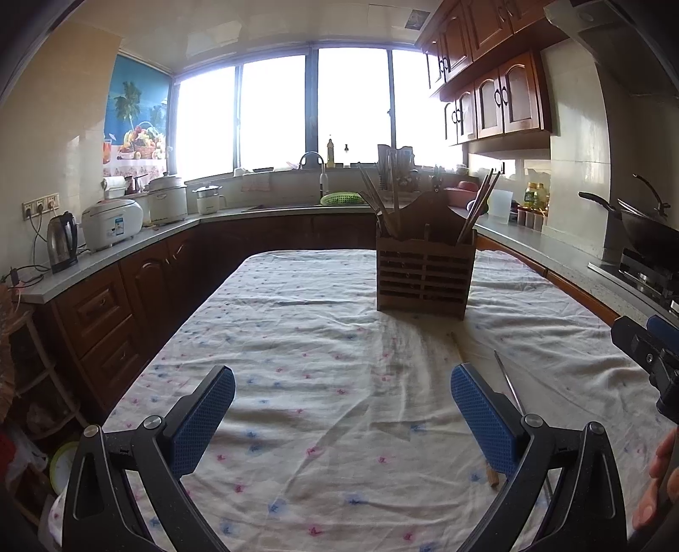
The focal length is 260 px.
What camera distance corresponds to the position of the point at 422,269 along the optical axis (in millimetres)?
394

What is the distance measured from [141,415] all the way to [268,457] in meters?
0.163

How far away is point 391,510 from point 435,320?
302mm

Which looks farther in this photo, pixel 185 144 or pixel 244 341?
pixel 185 144

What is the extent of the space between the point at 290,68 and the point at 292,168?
1001mm

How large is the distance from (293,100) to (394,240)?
2.111 meters

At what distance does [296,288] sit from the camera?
52.6 centimetres

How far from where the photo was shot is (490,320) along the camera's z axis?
388mm

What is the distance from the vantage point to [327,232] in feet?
4.977

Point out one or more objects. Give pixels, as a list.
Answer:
- rice cooker (113, 223)

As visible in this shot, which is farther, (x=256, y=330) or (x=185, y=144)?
(x=185, y=144)

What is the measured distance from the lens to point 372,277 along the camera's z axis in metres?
0.571

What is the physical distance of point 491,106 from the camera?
1.085 metres

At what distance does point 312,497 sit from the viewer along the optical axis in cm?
15.7

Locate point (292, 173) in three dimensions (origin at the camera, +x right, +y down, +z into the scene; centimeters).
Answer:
(-37.9, -91.5, 188.9)

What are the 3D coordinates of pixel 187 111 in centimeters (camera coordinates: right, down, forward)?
(-149.8, -174.3, 179.0)

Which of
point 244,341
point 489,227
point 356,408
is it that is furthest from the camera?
point 489,227

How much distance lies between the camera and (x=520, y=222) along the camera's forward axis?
113.6cm
